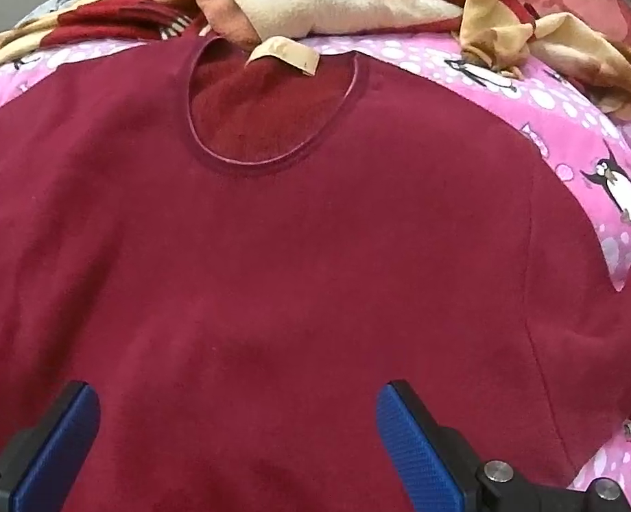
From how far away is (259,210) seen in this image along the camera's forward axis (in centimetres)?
20.0

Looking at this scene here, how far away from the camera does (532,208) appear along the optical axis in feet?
0.625

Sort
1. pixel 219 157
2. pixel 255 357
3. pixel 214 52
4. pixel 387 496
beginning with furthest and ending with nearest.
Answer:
pixel 214 52, pixel 219 157, pixel 255 357, pixel 387 496

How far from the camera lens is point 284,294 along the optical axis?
0.591 ft

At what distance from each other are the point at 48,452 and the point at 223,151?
0.175 m

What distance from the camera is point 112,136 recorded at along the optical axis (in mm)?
217

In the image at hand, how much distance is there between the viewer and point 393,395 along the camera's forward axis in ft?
0.349

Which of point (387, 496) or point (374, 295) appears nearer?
point (387, 496)

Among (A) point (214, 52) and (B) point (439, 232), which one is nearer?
(B) point (439, 232)

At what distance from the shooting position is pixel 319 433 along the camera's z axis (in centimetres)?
14.8

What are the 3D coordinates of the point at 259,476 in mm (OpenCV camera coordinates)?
(-18, 83, 143)

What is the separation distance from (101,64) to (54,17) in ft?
0.454

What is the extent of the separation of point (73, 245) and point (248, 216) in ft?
0.304

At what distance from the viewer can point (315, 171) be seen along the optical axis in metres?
0.204

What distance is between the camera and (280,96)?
0.227 m

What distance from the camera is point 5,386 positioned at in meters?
0.152

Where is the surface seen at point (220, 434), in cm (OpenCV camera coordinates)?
(-3.5, 6.9, 14.9)

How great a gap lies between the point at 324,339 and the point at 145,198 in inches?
4.60

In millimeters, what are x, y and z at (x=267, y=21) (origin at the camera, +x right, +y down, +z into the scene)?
(-27, -162, 259)

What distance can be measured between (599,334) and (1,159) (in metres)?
0.358

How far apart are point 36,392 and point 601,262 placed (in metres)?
0.306

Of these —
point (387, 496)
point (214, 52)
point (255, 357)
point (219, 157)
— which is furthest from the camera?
point (214, 52)

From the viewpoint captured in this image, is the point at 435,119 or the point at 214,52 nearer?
the point at 435,119
